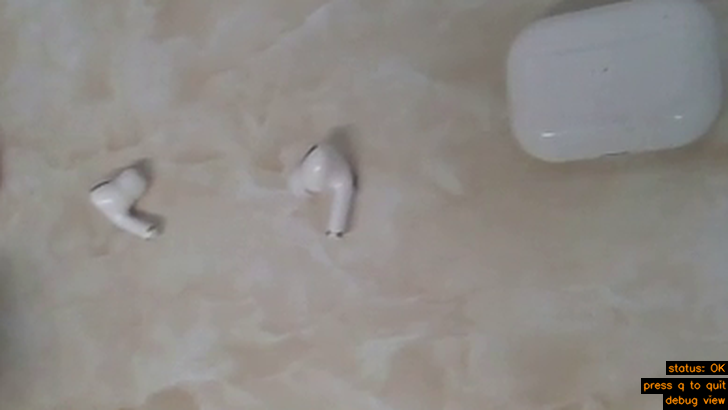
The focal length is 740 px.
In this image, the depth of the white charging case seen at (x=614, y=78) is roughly 20.9 cm.
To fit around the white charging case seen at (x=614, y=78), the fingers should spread 5.8 cm.
